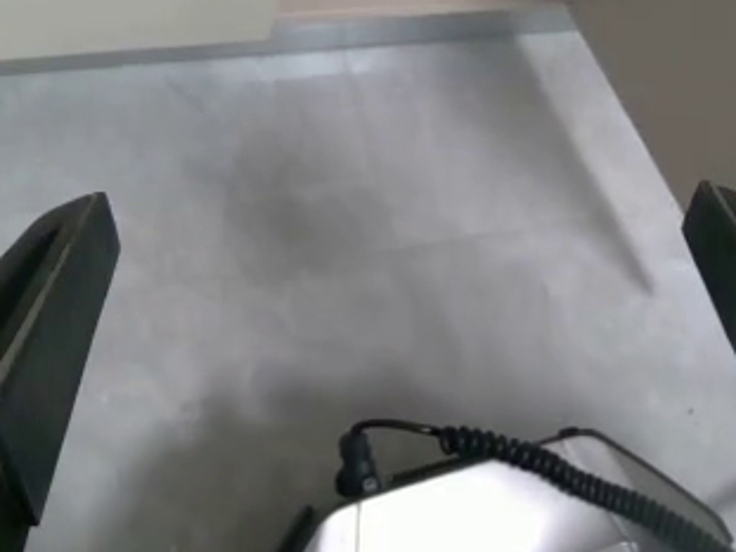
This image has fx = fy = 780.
**Question:** What's the camera's distance to the surface at (263, 155)?
**Answer:** 0.903 m

**Question:** What's the camera's distance to the surface at (233, 278)?
**Answer:** 0.850 m

**Question:** What's the camera's distance to the surface at (460, 328)?
**Answer:** 0.901 m

